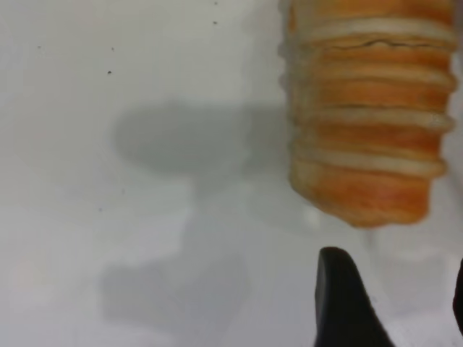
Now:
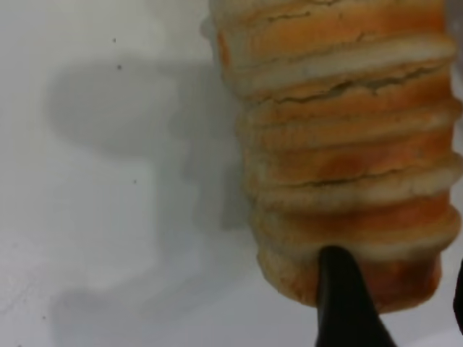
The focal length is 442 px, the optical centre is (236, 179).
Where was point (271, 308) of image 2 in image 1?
[291, 230]
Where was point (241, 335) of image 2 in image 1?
[264, 246]
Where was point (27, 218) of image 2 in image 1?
[129, 120]
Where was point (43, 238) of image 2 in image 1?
[137, 136]
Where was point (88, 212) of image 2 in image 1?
[172, 125]
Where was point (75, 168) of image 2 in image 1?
[170, 91]
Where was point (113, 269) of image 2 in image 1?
[180, 171]
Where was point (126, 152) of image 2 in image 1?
[208, 87]
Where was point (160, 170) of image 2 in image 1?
[230, 105]
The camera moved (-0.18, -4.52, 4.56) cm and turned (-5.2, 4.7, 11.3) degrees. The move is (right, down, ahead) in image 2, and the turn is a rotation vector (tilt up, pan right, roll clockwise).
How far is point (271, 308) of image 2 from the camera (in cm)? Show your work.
In image 1: (291, 230)
Lens distortion: small
With the camera's turn undone = (291, 230) rotated by (5.2, -4.7, -11.3) degrees = (259, 182)
Disparity in y = 182 − 308 = -126 px
Pixels from centre = 182 − 179 = 3 px
Depth = (focal length × move down − pixels from centre × move ahead) ÷ disparity = (442 × (-4.52) − 3 × 4.56) ÷ (-126) = (-1997.84 − 13.68) ÷ (-126) = -2011.52 ÷ (-126) = 16.0 cm
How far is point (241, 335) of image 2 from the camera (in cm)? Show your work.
In image 1: (264, 246)
Lens distortion: small
With the camera's turn undone = (264, 246) rotated by (5.2, -4.7, -11.3) degrees = (236, 202)
Disparity in y = 202 − 335 = -133 px
Pixels from centre = 202 − 179 = 23 px
Depth = (focal length × move down − pixels from centre × move ahead) ÷ disparity = (442 × (-4.52) − 23 × 4.56) ÷ (-133) = (-1997.84 − 104.88) ÷ (-133) = -2102.72 ÷ (-133) = 15.8 cm
